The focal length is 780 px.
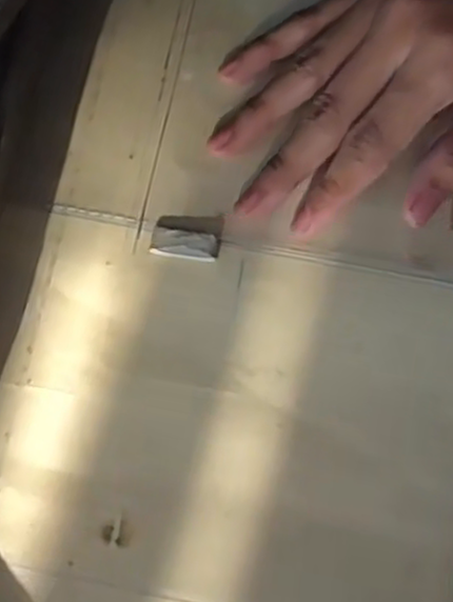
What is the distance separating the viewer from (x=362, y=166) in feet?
0.928

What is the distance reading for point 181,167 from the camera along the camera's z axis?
1.011 feet

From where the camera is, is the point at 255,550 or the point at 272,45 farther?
the point at 272,45

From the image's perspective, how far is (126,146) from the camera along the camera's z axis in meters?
0.310

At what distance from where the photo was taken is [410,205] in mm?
294

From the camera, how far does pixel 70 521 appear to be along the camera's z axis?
10.93 inches

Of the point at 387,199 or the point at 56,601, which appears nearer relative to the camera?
the point at 56,601

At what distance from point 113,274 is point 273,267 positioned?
2.43 inches

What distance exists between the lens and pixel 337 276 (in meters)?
0.299

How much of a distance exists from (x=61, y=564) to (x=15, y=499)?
28 mm

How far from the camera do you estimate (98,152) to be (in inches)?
12.16

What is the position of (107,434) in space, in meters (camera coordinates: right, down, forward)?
(-0.043, 0.048, 0.285)

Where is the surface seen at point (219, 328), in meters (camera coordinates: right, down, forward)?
(-0.003, 0.010, 0.295)

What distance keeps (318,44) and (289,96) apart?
0.023 meters

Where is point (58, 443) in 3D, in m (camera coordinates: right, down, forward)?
(-0.061, 0.052, 0.284)

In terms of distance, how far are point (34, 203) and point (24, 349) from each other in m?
0.058

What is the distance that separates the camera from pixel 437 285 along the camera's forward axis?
30.1 centimetres

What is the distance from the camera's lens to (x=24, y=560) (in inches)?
10.75

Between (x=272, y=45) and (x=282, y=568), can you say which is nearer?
(x=282, y=568)

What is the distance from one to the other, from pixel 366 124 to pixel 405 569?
0.155 meters

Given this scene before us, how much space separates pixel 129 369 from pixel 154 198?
0.224ft
